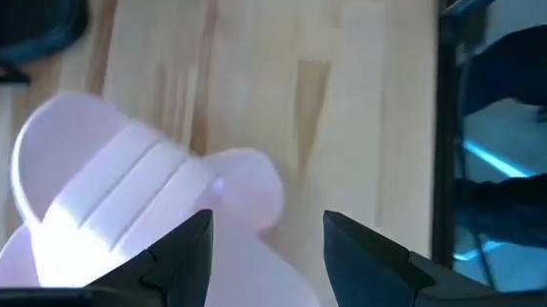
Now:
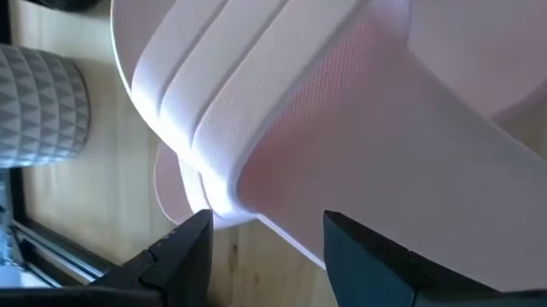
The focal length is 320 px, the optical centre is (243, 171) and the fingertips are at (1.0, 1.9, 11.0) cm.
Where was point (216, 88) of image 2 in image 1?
[131, 220]
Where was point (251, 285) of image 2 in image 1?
out of view
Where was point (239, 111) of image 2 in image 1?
[149, 235]
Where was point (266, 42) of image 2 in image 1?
[163, 197]
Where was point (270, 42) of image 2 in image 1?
[165, 197]
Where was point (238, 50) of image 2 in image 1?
[144, 199]
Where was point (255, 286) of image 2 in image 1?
out of view
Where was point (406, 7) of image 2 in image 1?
[222, 185]
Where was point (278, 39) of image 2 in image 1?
[170, 196]
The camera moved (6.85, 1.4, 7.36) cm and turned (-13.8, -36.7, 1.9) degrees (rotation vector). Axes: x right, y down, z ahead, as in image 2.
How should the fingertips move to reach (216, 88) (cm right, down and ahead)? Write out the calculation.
Match in image 1: (131, 220)
Lens distortion: small
Corrected for the turn = (131, 220) rotated by (13.8, 36.7, -1.9) degrees = (345, 140)
Disparity in x = 345 - 216 = 129 px
Pixels from centre = 345 - 243 = 102 px
Depth = (focal length × move right - pixels from centre × move ahead) / disparity = (320 × 6.85 - 102 × 7.36) / 129 = (2192 - 750.72) / 129 = 1441.28 / 129 = 11.2 cm
Right of the camera = (x - centre x) × depth / focal length = (216 - 243) × 11.2 / 320 = -0.9 cm
Down from the camera = (y - centre y) × depth / focal length = (88 - 171) × 11.2 / 320 = -2.9 cm
From the fingertips = (right, down, depth) - fingertips = (-0.9, -2.9, 11.2) - (1.0, 1.9, 11.0) = (-1.9, -4.8, 0.2) cm
Between the fingers? no
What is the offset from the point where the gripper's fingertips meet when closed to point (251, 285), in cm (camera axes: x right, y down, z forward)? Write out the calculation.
Match in image 1: out of view, so can't triangulate
Estimated depth ≈ 24.5 cm
Right of the camera = (x - centre x) × depth / focal length = (251 - 243) × 24.5 / 320 = 0.6 cm
Down from the camera = (y - centre y) × depth / focal length = (285 - 171) × 24.5 / 320 = 8.7 cm
From the fingertips = (right, down, depth) - fingertips = (0.6, 8.7, 24.5) - (1.0, 1.9, 11.0) = (-0.4, 6.8, 13.5) cm
Between the fingers? no
